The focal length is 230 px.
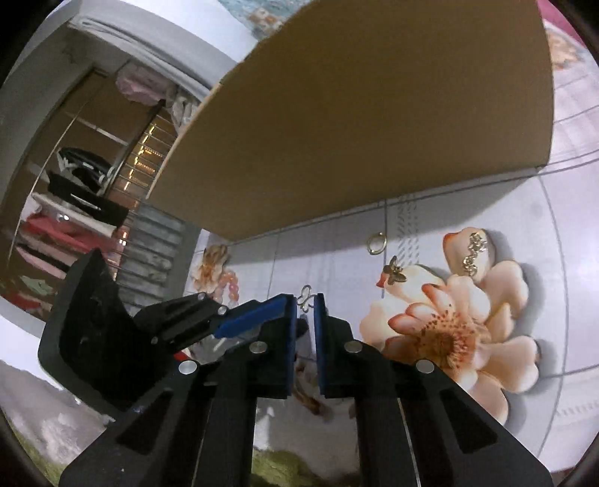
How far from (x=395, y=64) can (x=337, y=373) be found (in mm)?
103

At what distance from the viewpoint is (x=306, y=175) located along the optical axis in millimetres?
122

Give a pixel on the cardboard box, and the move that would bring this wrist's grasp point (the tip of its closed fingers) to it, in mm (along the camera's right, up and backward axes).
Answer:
(374,112), offset (26, 89, 53)

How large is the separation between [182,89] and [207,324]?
2119 mm

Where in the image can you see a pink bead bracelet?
[230,287]

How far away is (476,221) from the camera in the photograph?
0.092m

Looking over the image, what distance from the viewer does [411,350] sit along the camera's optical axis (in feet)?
0.305

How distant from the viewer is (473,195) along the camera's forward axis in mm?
96

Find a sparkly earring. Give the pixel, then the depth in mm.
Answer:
(474, 253), 89 mm

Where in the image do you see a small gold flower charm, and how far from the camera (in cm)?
(395, 275), 11.4 cm

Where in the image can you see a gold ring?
(376, 240)

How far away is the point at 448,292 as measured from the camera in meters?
0.092

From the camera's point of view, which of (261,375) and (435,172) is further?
(435,172)

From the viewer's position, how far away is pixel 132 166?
1.890 meters

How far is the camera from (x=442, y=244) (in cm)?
10.2

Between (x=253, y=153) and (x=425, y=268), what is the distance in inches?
4.11

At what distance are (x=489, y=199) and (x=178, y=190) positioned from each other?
0.199 metres

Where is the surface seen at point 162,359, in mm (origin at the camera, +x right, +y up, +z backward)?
(-103, -81, -127)

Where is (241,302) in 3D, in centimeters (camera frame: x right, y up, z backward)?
(-5.8, -4.9, -19.6)

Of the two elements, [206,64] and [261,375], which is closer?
[261,375]

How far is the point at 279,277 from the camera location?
175mm
